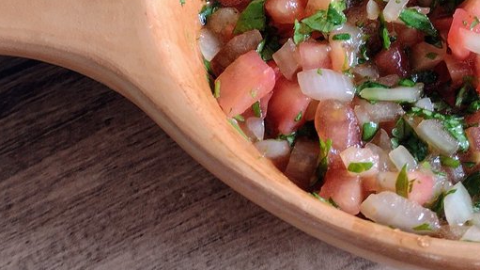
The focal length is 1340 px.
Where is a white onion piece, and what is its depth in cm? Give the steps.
Position in the image: (399, 213)
Edge pixels: (363, 201), (440, 225)
Size in the image = √((440 − 363)² + (225 − 201)²) = 81 px
Actual size ≈ 1.8 cm
Distance from the camera = focal length × actual size ÷ size in the image = 1340 × 1.8 ÷ 81 = 29.8 cm
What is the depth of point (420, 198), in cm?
30.4
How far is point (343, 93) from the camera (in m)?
0.32
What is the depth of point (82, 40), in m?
0.30
